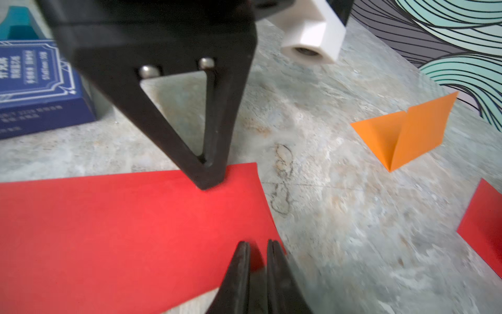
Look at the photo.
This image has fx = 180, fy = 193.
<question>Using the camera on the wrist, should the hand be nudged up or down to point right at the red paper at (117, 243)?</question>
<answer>up</answer>
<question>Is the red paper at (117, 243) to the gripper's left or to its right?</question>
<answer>left</answer>
